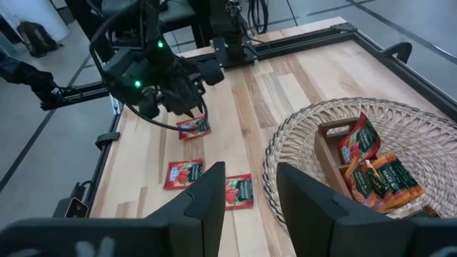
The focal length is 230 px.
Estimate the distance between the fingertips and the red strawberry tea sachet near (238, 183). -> 327 mm.
